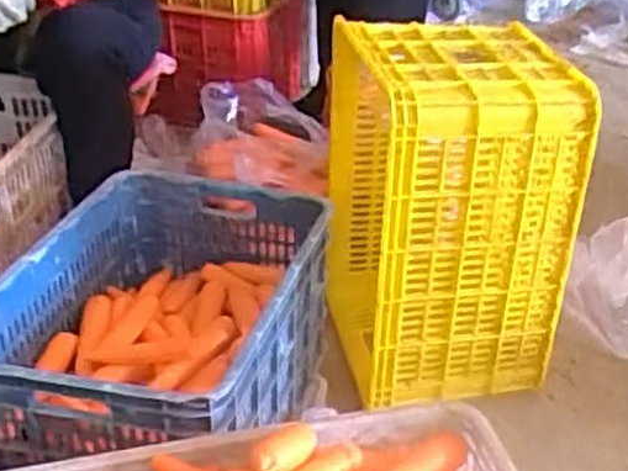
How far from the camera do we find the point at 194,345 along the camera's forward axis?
3.996 feet

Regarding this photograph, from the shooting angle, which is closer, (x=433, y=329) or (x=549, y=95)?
(x=549, y=95)

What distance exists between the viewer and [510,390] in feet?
4.522

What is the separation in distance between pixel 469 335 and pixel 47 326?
24.04 inches

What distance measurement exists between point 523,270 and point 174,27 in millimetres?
1185

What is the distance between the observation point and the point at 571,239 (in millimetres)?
1275

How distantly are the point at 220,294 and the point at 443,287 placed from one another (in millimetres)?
361

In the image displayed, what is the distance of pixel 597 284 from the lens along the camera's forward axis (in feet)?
5.386

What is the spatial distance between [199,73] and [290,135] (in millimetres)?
787

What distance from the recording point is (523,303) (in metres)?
1.312

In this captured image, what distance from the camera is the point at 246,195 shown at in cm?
145.4

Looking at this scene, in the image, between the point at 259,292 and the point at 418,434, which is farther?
the point at 259,292

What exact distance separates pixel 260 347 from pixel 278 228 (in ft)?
1.237

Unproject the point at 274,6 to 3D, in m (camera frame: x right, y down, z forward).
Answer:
(-0.087, -0.535, 2.153)

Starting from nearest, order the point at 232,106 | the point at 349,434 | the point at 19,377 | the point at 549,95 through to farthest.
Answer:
the point at 349,434 → the point at 19,377 → the point at 549,95 → the point at 232,106

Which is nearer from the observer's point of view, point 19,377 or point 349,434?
point 349,434

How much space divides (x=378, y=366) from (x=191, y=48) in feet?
3.811

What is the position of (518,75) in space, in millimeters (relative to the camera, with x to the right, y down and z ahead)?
(284, -222, 1215)

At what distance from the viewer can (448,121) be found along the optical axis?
3.747 ft

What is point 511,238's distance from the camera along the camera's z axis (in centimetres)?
124.9

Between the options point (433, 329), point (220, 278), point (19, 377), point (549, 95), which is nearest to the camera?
point (19, 377)

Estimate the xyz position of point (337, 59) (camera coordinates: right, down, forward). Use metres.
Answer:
(0.040, -0.277, 1.426)

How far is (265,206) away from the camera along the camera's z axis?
57.19 inches
